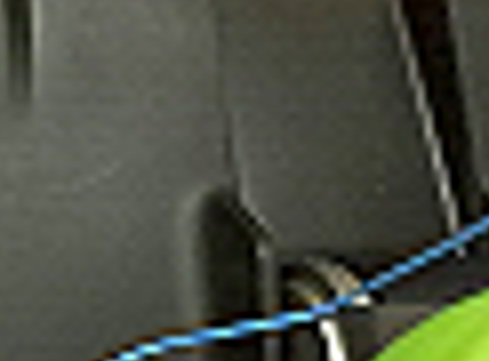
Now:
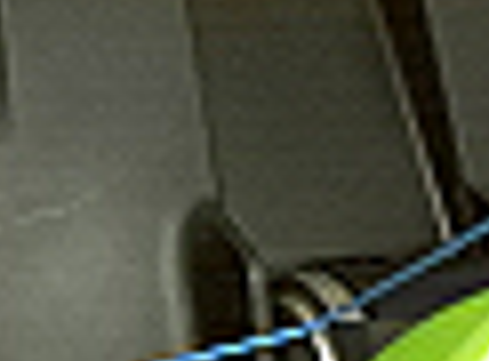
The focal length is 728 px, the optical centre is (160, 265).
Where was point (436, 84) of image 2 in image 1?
[456, 86]
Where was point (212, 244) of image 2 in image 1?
[225, 227]
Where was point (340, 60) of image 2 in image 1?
[361, 58]
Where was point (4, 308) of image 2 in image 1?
[15, 277]
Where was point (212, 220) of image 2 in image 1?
[226, 203]
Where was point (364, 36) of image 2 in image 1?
[386, 36]
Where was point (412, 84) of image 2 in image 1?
[431, 86]
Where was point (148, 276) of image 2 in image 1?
[159, 255]
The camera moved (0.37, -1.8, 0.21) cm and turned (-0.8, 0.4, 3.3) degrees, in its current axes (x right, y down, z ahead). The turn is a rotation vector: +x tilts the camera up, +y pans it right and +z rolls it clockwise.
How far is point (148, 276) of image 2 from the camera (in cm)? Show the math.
Same point in image 1: (159, 255)
Lens distortion: small
With the camera's turn undone = (159, 255) rotated by (0.8, -0.4, -3.3) degrees = (153, 245)
Parallax in y = 245 - 276 = -31 px
Pixels from centre = 245 - 265 = -20 px
Depth = (focal length * move down - pixels from centre * move ahead) / parallax = (728 * (-1.8) - (-20) * 0.21) / (-31) = (-1310.4 - (-4.2)) / (-31) = -1306.2 / (-31) = 42.1 cm
